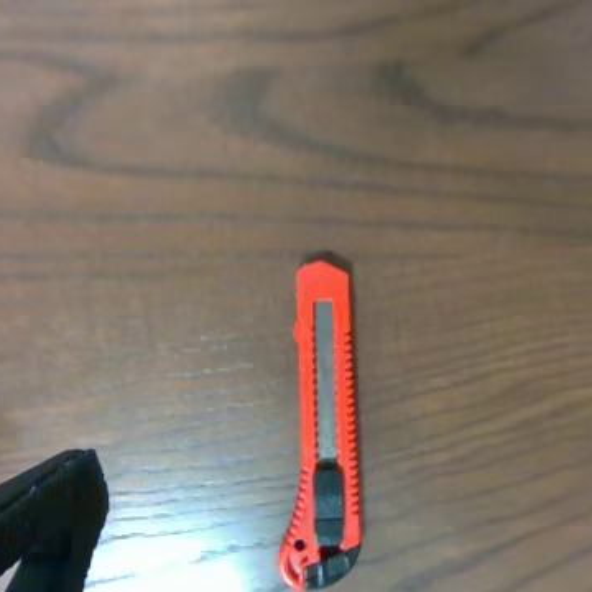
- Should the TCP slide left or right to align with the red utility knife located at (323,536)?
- Left.
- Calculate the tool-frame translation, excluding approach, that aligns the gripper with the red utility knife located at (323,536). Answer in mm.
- Left 14 mm, down 129 mm.
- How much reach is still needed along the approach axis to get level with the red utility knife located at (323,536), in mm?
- 101 mm.
